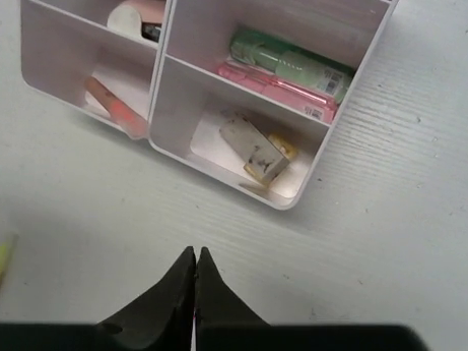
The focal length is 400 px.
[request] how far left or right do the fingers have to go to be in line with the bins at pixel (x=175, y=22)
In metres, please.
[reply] left 0.014 metres
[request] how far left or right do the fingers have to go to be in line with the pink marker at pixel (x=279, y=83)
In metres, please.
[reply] right 0.048 metres
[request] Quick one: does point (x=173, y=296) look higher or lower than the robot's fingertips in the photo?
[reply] lower
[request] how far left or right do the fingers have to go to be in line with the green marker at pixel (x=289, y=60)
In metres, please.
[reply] right 0.056 metres
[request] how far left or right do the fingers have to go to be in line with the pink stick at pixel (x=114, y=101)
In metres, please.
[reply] left 0.056 metres
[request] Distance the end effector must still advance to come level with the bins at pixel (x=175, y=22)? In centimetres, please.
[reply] 11.7 centimetres
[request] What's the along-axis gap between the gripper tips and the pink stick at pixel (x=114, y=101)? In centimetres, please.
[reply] 12.5 centimetres
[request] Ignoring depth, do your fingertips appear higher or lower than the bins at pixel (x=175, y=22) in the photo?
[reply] lower
